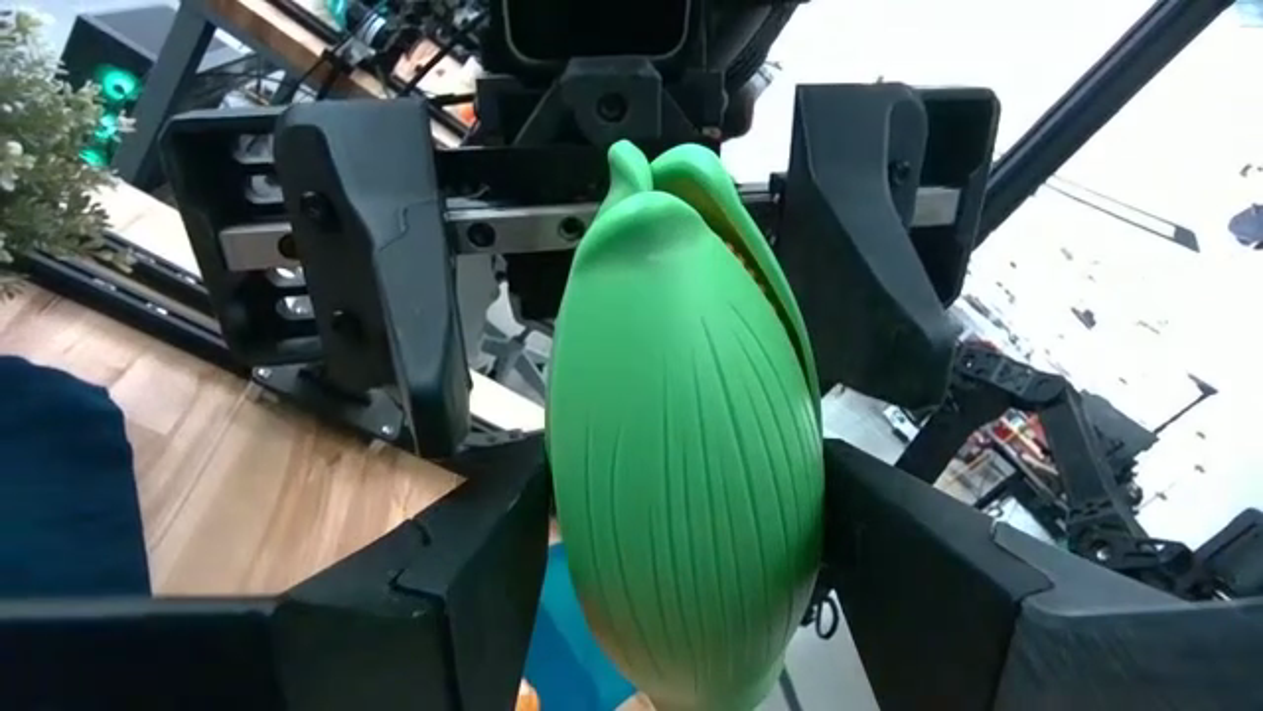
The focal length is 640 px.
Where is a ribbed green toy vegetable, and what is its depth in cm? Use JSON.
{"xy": [681, 376], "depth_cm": 8.1}
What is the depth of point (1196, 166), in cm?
342.7
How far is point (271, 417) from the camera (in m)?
0.52
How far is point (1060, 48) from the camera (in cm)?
323.6
